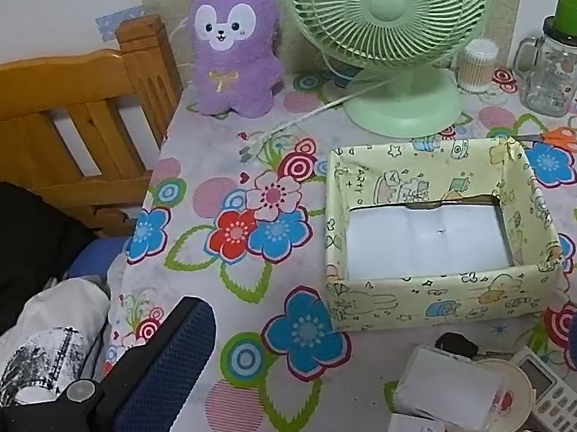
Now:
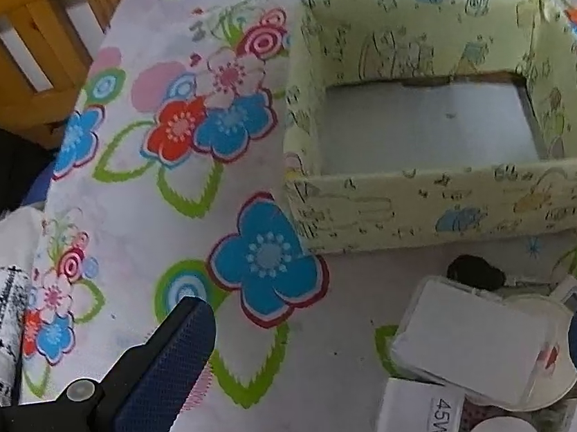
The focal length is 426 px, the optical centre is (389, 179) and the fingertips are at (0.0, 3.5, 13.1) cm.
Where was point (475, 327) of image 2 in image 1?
[453, 380]
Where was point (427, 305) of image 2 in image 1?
[419, 365]
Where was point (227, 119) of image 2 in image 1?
[273, 229]
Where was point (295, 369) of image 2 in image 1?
[326, 410]
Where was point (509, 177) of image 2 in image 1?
[472, 280]
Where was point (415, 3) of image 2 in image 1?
[414, 151]
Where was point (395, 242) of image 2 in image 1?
[398, 323]
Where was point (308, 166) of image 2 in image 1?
[341, 273]
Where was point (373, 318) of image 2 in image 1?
[382, 376]
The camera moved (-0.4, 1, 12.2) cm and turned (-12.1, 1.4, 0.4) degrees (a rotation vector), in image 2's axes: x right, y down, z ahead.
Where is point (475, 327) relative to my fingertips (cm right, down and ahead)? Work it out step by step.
Same point in image 1: (453, 380)
Lens distortion: too large to triangulate
Depth by eye ≈ 21.8 cm
Right of the camera ≈ 4.6 cm
Down from the camera ≈ 8.1 cm
From the fingertips = (right, down, depth) - fingertips = (4.6, 8.1, 21.8) - (0.0, 3.5, 13.1) = (4.6, 4.6, 8.7) cm
Is that point where the fingertips would close? no
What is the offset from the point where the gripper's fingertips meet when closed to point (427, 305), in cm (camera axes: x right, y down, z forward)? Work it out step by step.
Same point in image 1: (419, 365)
Lens distortion: too large to triangulate
Depth by eye ≈ 23.2 cm
Right of the camera ≈ 2.2 cm
Down from the camera ≈ 7.1 cm
From the fingertips = (right, down, depth) - fingertips = (2.2, 7.1, 23.2) - (0.0, 3.5, 13.1) = (2.2, 3.6, 10.1) cm
Is that point where the fingertips would close? no
